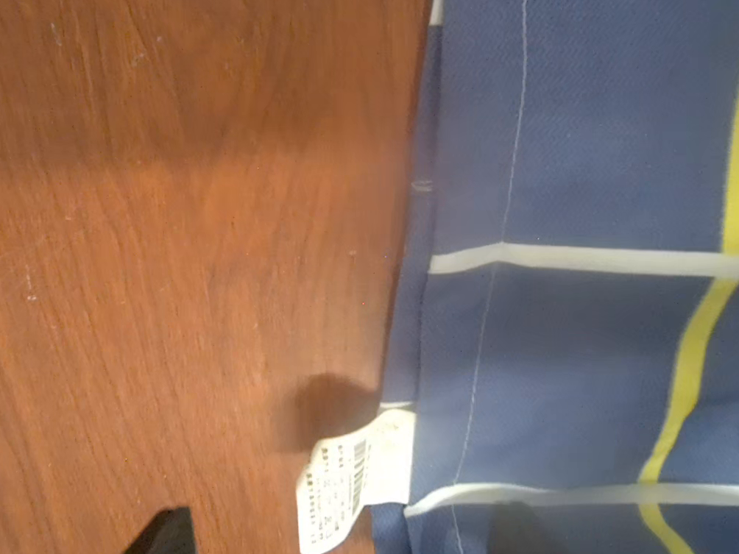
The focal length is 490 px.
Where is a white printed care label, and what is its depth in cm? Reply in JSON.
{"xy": [358, 469], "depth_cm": 20.9}
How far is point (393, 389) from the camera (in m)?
0.20
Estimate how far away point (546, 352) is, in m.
0.20
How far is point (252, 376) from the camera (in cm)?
19.9
